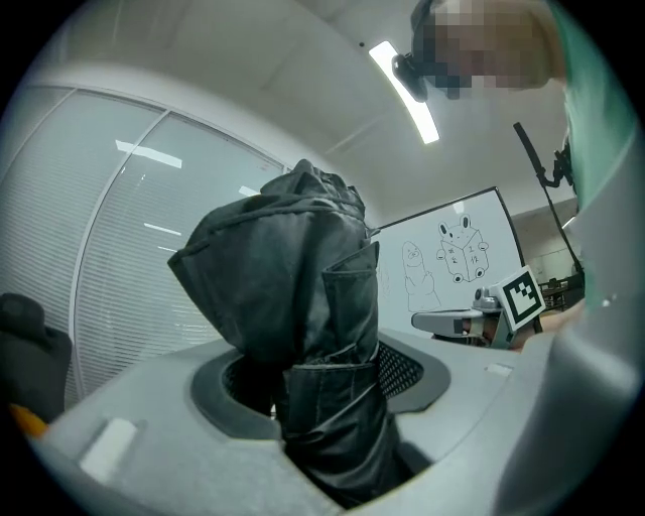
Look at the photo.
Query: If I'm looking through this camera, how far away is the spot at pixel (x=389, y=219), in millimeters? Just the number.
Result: 2788
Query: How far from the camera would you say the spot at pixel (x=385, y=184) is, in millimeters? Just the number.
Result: 2718
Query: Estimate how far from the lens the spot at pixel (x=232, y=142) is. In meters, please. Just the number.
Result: 0.936
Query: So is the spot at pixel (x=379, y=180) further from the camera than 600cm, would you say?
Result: no
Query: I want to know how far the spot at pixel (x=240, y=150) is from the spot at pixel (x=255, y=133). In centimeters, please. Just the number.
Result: 31.5
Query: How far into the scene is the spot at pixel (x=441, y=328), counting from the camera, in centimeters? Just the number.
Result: 17.0
